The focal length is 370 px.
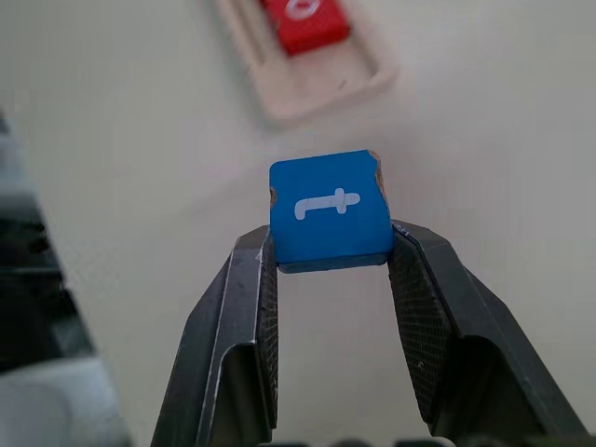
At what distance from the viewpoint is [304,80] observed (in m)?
0.168

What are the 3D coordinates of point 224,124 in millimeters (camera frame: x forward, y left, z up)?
(167, 31, 45)

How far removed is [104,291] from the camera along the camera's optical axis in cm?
14.7

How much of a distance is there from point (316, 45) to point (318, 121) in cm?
4.1

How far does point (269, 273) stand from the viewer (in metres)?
0.082

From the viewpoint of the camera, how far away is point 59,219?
0.528 feet

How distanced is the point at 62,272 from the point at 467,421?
15.6 centimetres

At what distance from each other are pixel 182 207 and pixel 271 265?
8.2 cm

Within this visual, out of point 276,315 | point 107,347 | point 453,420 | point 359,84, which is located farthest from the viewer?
point 359,84

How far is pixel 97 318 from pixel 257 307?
4.24 inches

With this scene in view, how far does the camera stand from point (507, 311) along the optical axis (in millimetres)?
63

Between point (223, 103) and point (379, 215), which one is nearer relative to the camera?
point (379, 215)

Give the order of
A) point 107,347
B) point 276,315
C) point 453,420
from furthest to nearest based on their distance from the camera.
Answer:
point 107,347, point 276,315, point 453,420

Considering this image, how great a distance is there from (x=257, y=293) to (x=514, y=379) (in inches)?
1.71

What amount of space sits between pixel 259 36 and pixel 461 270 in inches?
6.12

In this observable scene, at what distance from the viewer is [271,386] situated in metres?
0.067

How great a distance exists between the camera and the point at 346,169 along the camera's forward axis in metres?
0.101

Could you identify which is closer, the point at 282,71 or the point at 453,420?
the point at 453,420

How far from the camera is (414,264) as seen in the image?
7.5 centimetres

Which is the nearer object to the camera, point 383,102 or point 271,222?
point 271,222

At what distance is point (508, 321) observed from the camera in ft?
0.201

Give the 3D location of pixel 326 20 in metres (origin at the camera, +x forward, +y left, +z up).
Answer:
(0.172, -0.015, 0.095)

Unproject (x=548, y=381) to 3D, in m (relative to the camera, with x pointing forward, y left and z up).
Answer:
(0.055, -0.039, -0.024)
